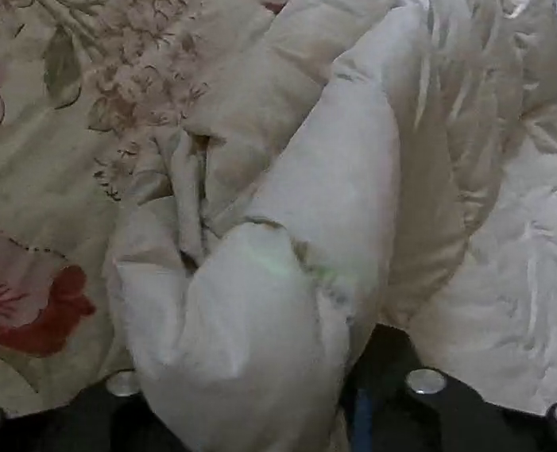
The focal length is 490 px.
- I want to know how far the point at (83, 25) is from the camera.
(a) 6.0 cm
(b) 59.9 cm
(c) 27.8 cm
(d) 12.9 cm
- (d) 12.9 cm
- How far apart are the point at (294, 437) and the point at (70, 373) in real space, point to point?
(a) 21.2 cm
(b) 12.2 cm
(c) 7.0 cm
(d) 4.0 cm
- (c) 7.0 cm
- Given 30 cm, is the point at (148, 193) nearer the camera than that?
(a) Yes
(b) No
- (a) Yes
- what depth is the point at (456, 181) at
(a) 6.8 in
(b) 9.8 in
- (a) 6.8 in
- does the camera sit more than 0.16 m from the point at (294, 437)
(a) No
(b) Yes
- (a) No
